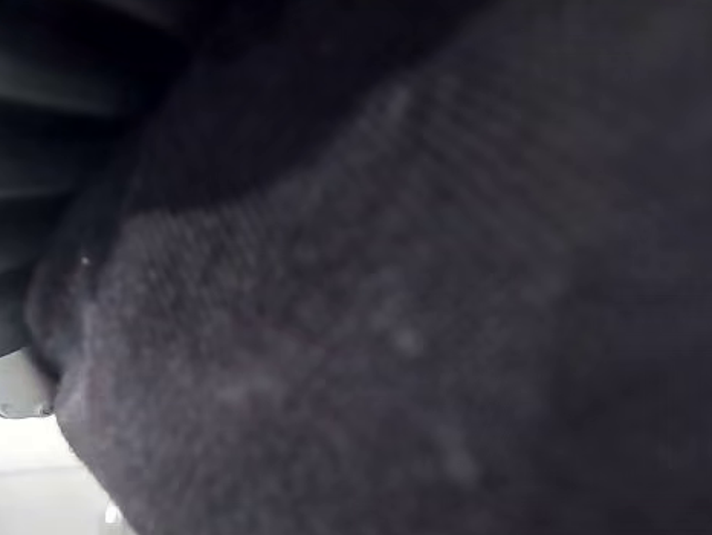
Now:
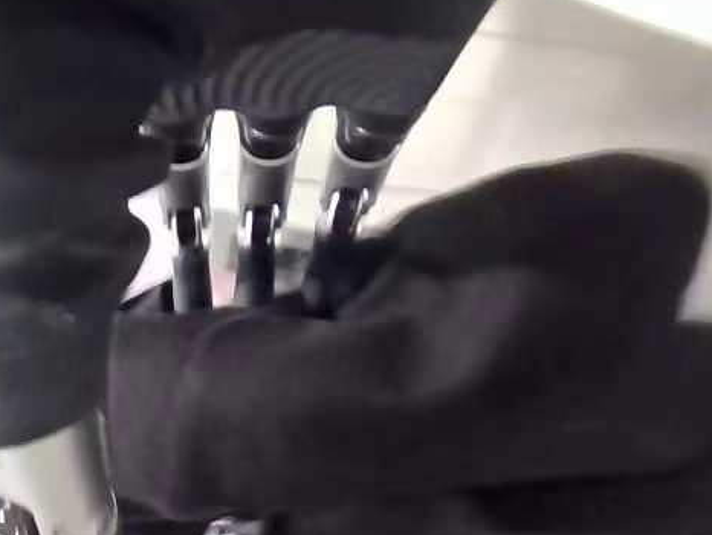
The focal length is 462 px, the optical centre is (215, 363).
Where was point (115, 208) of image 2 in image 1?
on the gripper
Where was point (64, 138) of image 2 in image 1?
on the gripper
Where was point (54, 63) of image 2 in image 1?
on the gripper
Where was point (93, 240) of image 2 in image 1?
on the gripper
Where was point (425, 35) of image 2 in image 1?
on the gripper
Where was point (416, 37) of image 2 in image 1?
on the gripper
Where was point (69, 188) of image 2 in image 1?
on the gripper
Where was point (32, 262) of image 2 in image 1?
on the gripper
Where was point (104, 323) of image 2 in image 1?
on the gripper
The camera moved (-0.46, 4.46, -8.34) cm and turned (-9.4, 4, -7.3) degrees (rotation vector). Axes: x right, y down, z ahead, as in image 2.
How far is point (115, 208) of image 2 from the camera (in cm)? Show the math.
Same point in image 1: it moves with the camera, so can't triangulate
Estimated depth ≈ 5.2 cm
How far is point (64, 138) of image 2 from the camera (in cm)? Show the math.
Same point in image 1: it moves with the camera, so can't triangulate
Estimated depth ≈ 4.2 cm
